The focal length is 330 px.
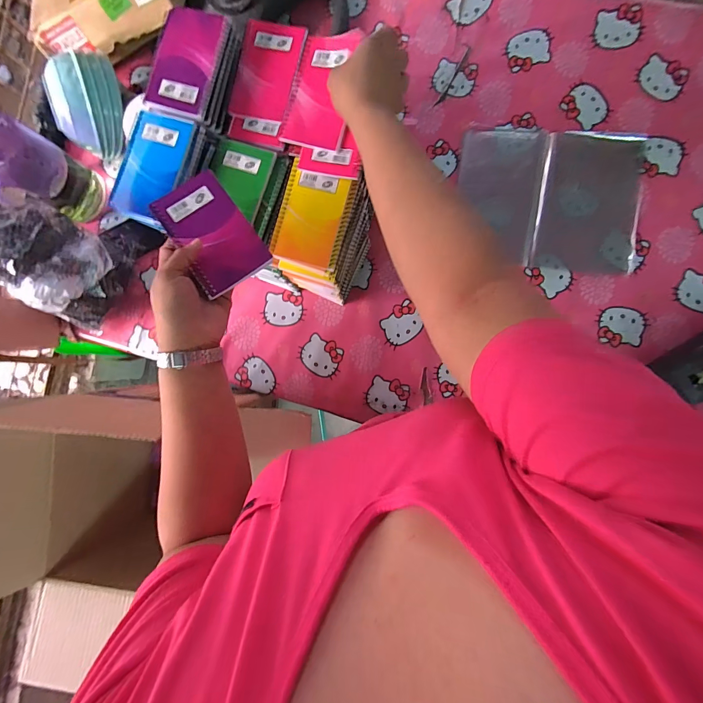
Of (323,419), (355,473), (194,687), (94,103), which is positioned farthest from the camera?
(323,419)

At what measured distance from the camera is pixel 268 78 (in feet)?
1.503

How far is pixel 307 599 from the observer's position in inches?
7.41

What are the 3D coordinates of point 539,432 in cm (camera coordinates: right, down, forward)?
(10.2, 4.3, 18.0)

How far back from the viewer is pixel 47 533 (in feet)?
1.766

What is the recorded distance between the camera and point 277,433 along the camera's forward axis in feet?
1.776

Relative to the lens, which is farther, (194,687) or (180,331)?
(180,331)

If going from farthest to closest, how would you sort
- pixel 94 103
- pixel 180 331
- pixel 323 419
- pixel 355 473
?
1. pixel 323 419
2. pixel 94 103
3. pixel 180 331
4. pixel 355 473

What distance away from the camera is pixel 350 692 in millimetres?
150

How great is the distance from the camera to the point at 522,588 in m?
0.135

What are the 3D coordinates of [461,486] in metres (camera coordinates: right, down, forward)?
(0.063, 0.077, 0.189)

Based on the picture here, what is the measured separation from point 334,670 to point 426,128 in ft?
2.543

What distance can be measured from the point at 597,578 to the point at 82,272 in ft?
2.578

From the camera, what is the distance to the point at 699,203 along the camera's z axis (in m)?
0.596

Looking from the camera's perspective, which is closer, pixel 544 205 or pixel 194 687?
pixel 194 687

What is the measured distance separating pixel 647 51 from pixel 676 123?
140mm

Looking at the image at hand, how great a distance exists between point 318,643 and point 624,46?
97.0 cm

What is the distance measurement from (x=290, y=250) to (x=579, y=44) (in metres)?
0.680

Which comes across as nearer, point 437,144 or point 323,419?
point 437,144

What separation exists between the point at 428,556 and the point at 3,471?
2.040 feet

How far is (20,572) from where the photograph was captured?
1.670ft

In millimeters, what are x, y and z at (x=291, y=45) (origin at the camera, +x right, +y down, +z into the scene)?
(-81, -413, 449)

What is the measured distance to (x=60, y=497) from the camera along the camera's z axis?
553 millimetres
